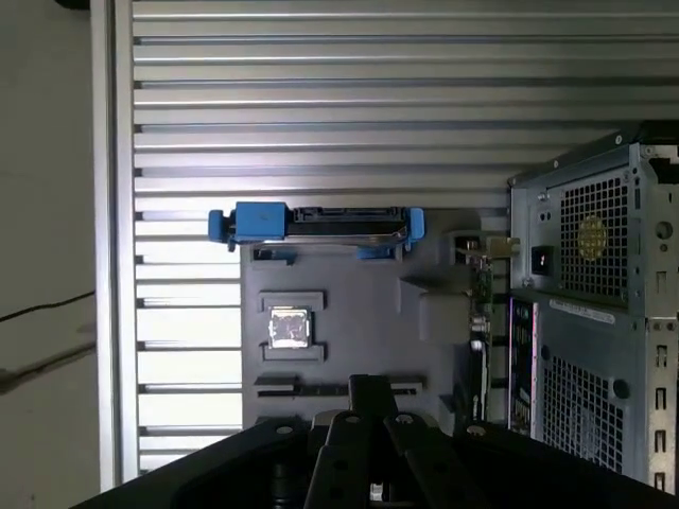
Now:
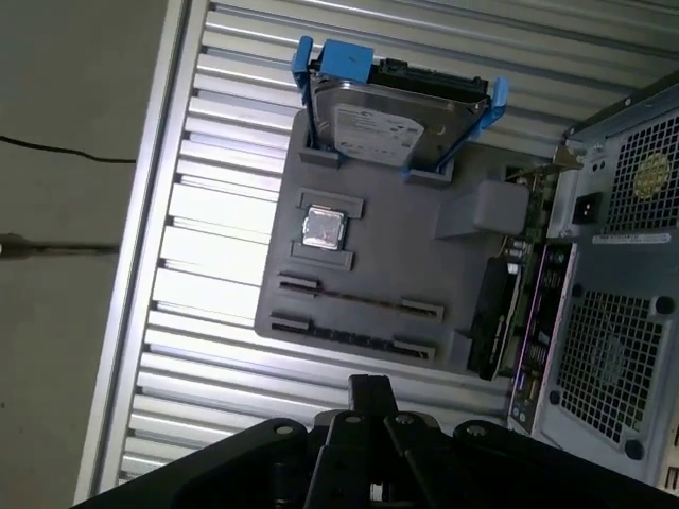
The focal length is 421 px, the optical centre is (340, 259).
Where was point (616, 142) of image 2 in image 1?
[556, 195]
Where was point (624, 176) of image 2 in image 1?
[568, 233]
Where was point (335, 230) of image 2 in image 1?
[302, 328]
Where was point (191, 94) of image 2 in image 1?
[135, 218]
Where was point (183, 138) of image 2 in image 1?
[136, 265]
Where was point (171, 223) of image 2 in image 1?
[142, 348]
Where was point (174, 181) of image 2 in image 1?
[137, 308]
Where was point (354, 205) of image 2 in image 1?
[315, 299]
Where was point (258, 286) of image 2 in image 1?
[239, 390]
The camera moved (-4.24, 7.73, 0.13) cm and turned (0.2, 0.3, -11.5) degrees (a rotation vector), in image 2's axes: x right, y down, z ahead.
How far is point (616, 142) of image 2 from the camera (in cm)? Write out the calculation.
In image 1: (556, 195)
Lens distortion: small
Without the rotation = (556, 195) rotated by (-0.2, -0.3, 11.5) degrees = (561, 241)
Shift in y = 241 - 142 = 99 px
Pixels from centre = 241 - 259 = -18 px
Depth = (focal length × move down - pixels from centre × move ahead) / shift = (421 × 7.73 - (-18) × 0.13) / 99 = (3254.33 - (-2.34)) / 99 = 3256.67 / 99 = 32.9 cm
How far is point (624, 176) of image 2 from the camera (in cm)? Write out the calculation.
In image 1: (568, 233)
Lens distortion: small
Without the rotation = (568, 233) rotated by (-0.2, -0.3, 11.5) degrees = (566, 280)
Shift in y = 280 - 176 = 104 px
Pixels from centre = 280 - 259 = 21 px
Depth = (focal length × move down - pixels from centre × move ahead) / shift = (421 × 7.73 - 21 × 0.13) / 104 = (3254.33 - 2.73) / 104 = 3251.6 / 104 = 31.3 cm
